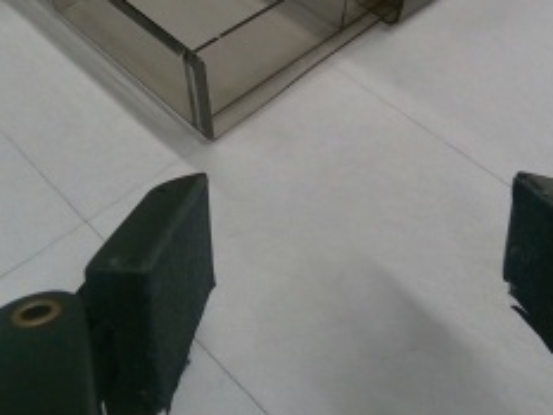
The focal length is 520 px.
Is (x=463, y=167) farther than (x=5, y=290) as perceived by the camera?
Yes

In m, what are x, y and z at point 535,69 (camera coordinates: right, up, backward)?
(0.092, 0.049, -0.175)

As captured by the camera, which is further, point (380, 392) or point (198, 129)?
point (198, 129)

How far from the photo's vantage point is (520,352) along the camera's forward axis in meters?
0.120

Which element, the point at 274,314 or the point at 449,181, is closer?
the point at 274,314

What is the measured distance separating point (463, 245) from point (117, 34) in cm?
11.4

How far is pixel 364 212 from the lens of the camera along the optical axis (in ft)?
0.456

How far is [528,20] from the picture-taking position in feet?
0.628

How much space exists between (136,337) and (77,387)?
0.049ft

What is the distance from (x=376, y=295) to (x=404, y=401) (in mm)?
25

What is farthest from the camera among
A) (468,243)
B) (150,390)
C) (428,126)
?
(428,126)

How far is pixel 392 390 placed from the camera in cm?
11.4

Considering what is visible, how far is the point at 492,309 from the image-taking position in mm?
125

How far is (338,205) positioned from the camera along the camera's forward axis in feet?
0.459

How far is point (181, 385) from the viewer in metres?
0.113

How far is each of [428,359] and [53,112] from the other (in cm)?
12.4

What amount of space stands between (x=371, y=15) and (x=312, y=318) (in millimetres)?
116

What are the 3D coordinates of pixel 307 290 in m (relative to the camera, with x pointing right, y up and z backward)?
(0.008, -0.020, -0.126)

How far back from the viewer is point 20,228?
133 millimetres

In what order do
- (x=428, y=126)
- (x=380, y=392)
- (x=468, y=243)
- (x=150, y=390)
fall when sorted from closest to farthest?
(x=150, y=390)
(x=380, y=392)
(x=468, y=243)
(x=428, y=126)

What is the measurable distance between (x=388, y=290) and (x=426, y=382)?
23 mm

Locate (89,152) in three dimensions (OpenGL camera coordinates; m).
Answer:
(-0.052, 0.015, -0.147)

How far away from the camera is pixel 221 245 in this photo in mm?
132
